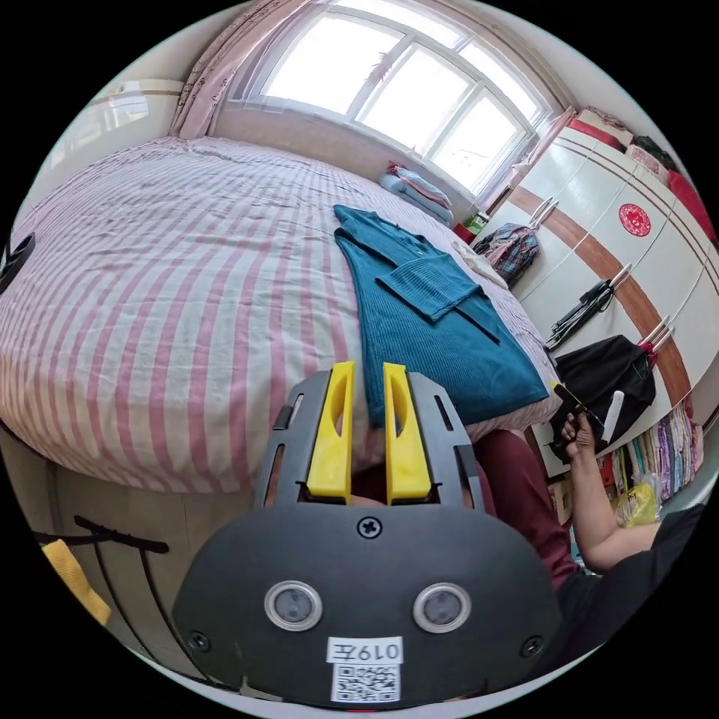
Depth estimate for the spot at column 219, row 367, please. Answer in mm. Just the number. 209
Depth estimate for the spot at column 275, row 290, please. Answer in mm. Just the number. 307
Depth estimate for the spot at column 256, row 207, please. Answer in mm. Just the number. 456
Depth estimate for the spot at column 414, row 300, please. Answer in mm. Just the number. 475
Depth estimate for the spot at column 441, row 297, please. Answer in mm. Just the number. 562
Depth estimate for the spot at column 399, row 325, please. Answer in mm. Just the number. 389
